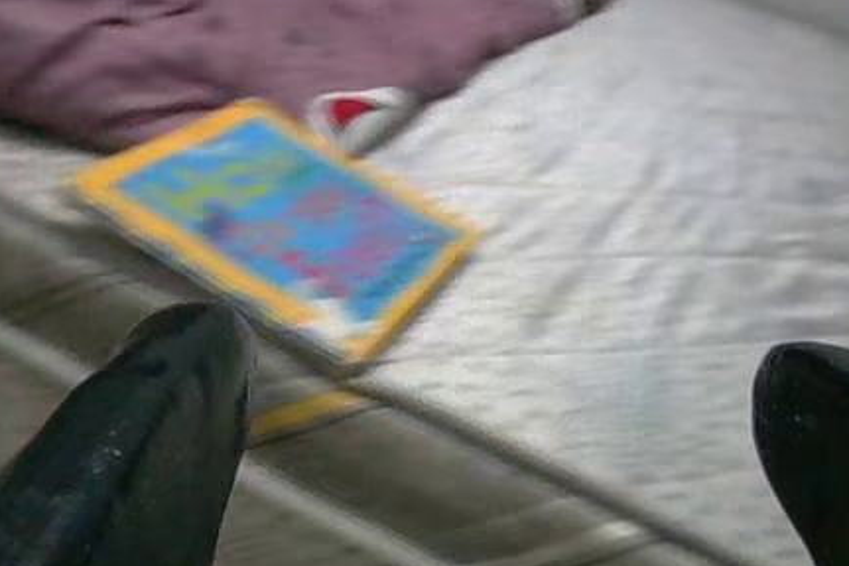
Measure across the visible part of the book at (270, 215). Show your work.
Physical span ≈ 18.5 cm
Edges: (152, 142), (416, 306)
Apparent span = √((416 − 152)² + (306 − 142)²) = 311 px
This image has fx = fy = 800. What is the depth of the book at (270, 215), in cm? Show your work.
Depth = focal length × physical span / apparent span = 800 × 18.5 / 311 = 47.6 cm
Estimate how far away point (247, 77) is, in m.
0.546
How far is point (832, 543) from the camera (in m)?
0.083
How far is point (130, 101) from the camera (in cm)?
49.2
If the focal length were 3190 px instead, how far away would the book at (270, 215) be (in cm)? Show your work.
Depth = focal length × physical span / apparent span = 3190 × 18.5 / 311 = 189.8 cm
